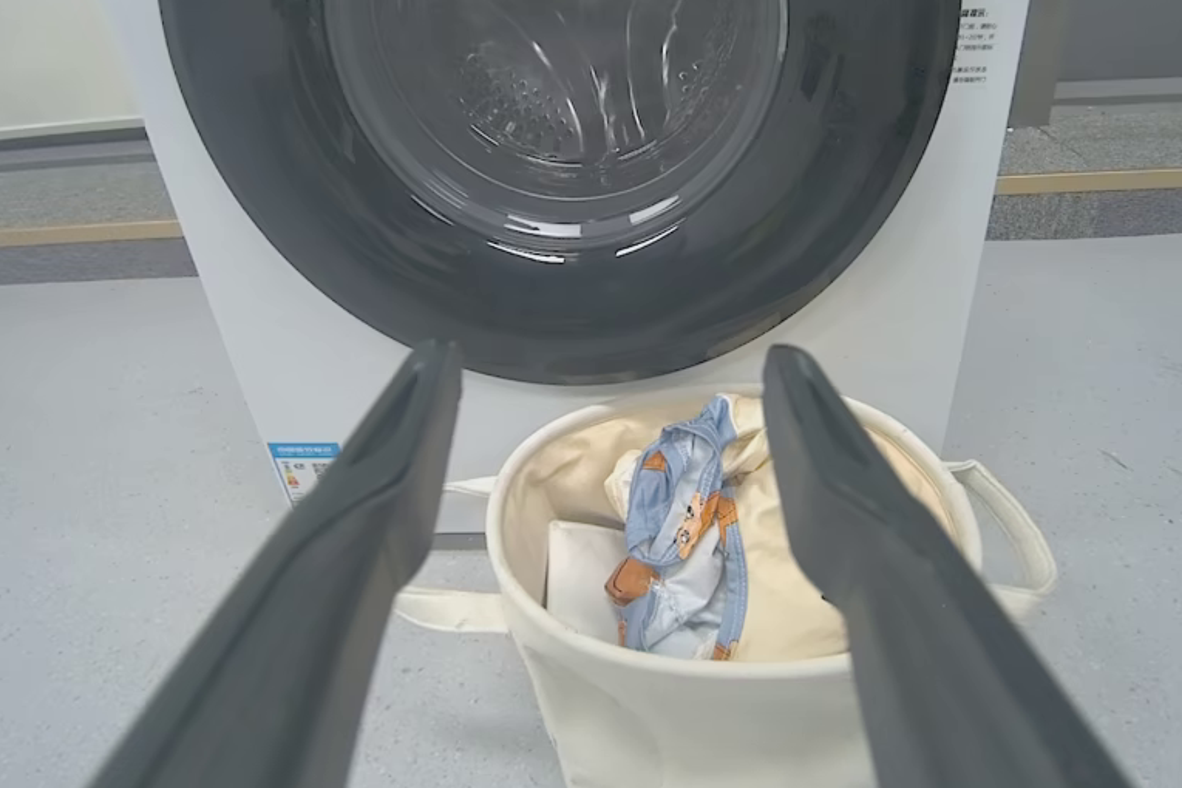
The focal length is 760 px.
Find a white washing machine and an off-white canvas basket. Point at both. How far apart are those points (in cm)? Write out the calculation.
White washing machine: at (567, 3), depth ~ 51.0 cm
Off-white canvas basket: at (711, 750), depth ~ 44.2 cm
Gap across the image ~ 47.3 cm
Depth gap = 51.0 - 44.2 = 6.8 cm
Straight-line distance = sqrt(gap across the image**2 + depth gap**2) = sqrt(47.3**2 + 6.8**2) = 47.8 cm
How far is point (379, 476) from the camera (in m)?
0.082
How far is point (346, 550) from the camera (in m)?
0.075
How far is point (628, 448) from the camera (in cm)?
61.4
